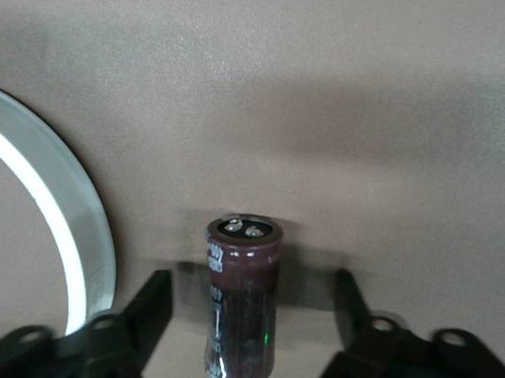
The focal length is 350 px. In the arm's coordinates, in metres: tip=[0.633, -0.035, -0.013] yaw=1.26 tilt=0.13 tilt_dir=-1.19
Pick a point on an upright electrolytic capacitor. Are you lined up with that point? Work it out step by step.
Upright electrolytic capacitor: pixel (243, 292)
Going straight down, the gripper lands at: (252, 296)
Offset right in the picture ≈ 0.003 m
Offset up in the picture ≈ 0.022 m
Picture right, in the arm's axes = (cos(yaw), sin(yaw)) = (cos(1.26), sin(1.26)) = (0.306, 0.952)
Picture up, in the arm's axes = (-sin(yaw), cos(yaw)) = (-0.952, 0.306)
Move = offset right × picture right + offset up × picture up = 0.003 × (0.306, 0.952) + 0.022 × (-0.952, 0.306) = (-0.020, 0.010) m
Target = tip + move = (0.633, -0.035) + (-0.020, 0.010) = (0.613, -0.025) m
Length of the move = √((-0.020)² + 0.010²) = 0.022 m
Lined up (within 0.02 m)? 0.022 ≥ 0.02, so no
